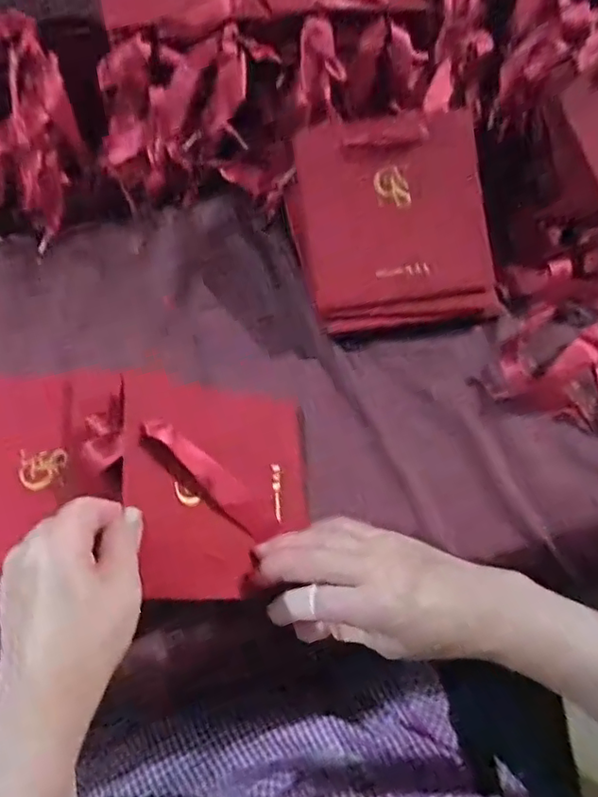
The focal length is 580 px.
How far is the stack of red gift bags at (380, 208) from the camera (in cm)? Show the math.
Edge pixels: (374, 117), (398, 327)
Real span ≈ 16.6 cm
Span in pixels = √((398 − 374)² + (327 − 117)²) = 211 px
Depth = focal length × real span ÷ span in pixels = 580 × 16.6 ÷ 211 = 45.6 cm
